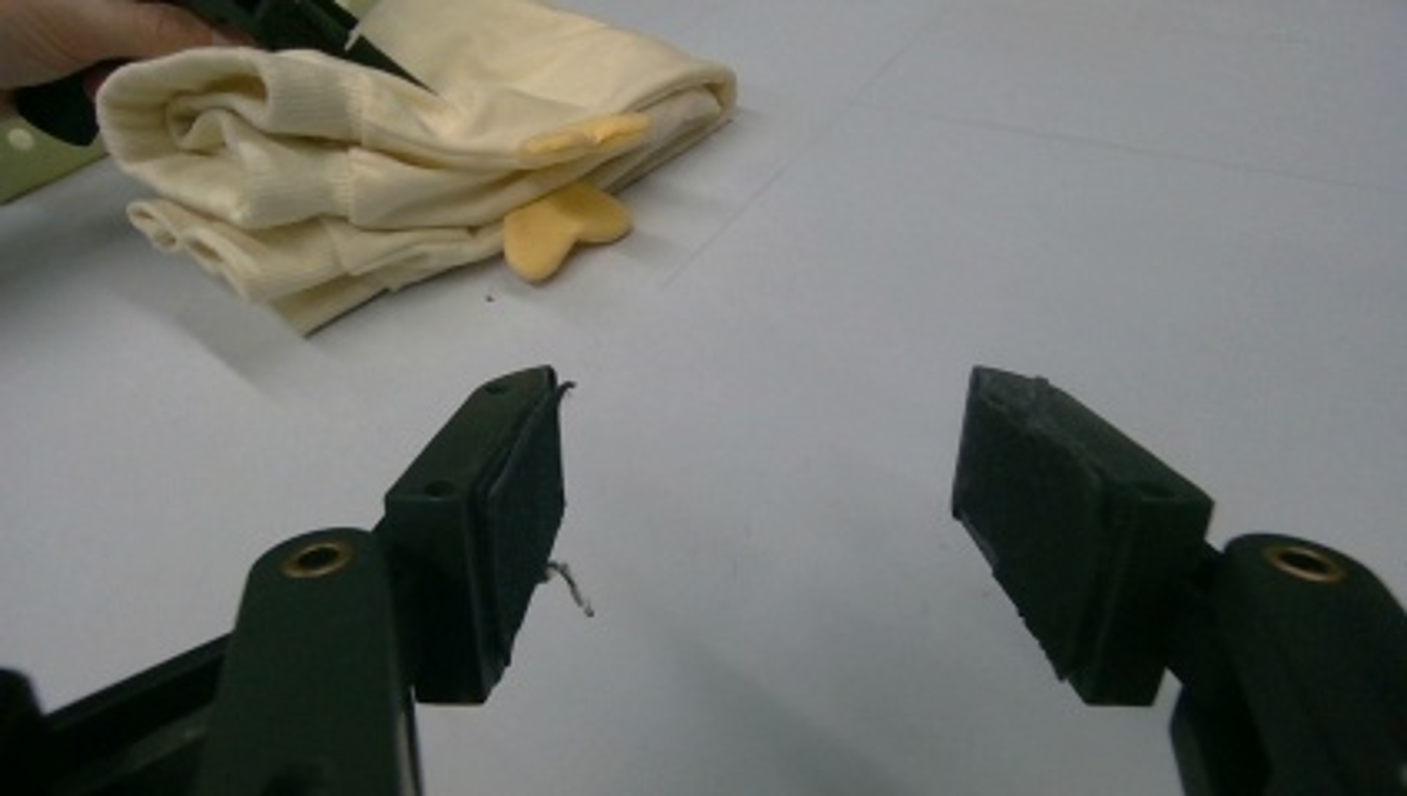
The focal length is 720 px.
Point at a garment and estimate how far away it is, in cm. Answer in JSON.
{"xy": [379, 114], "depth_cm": 23.2}
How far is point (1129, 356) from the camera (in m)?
0.20
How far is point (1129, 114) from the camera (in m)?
0.28
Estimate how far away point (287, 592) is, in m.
0.06
